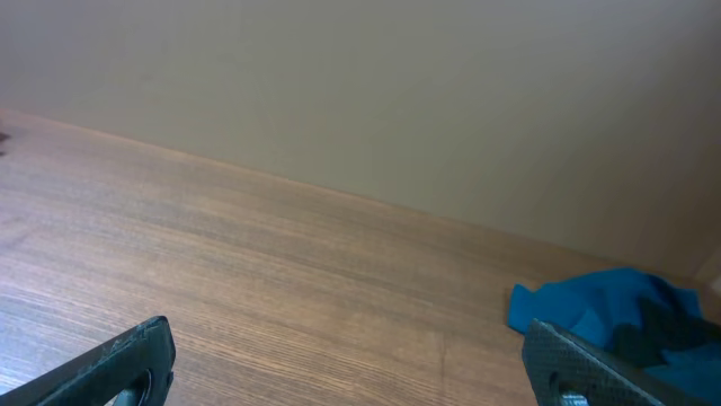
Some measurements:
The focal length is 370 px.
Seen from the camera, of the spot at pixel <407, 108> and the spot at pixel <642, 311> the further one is the spot at pixel <407, 108>.
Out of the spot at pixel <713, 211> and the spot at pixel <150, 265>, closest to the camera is the spot at pixel <150, 265>.
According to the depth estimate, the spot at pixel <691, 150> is 526mm from the camera.
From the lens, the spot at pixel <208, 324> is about 325mm away.
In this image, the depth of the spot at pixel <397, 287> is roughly 429mm.
